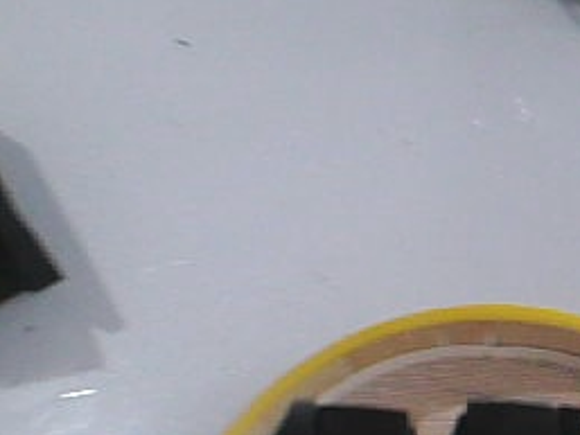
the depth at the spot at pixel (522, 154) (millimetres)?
~553 mm
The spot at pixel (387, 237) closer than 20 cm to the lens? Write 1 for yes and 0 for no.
0
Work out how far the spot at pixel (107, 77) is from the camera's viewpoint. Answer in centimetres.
~62.3 cm
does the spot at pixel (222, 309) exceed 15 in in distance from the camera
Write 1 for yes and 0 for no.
1
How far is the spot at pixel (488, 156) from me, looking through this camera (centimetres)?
~55.6 cm
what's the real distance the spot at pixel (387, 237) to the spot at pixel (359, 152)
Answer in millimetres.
~55 mm
